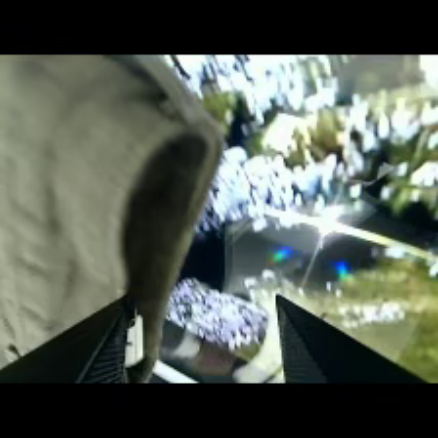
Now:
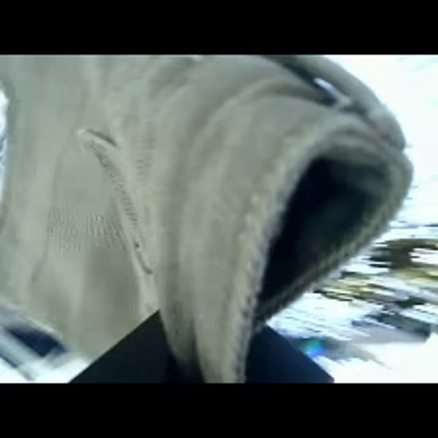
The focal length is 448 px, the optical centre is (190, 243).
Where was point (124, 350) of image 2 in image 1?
on the gripper
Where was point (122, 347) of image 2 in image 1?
on the gripper
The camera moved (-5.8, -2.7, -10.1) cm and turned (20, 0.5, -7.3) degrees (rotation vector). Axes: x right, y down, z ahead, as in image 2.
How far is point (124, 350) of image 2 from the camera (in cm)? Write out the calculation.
In image 1: it moves with the camera, so can't triangulate
Depth: about 12.1 cm
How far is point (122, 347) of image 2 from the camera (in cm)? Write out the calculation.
In image 1: it moves with the camera, so can't triangulate
Depth: about 12.3 cm
